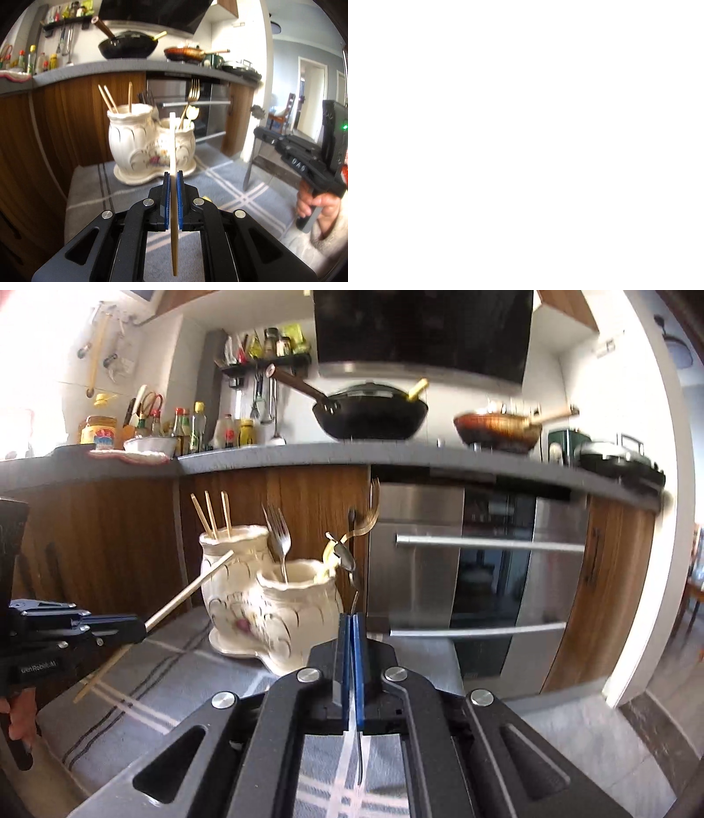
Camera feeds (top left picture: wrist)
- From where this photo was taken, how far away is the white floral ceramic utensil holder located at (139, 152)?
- 220 mm.
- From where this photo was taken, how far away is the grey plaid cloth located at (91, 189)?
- 237 mm.
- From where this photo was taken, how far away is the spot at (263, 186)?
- 259 mm.
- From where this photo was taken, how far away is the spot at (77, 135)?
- 409 mm.
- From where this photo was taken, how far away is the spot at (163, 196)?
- 83 mm.
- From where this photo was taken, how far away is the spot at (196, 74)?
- 718 mm.
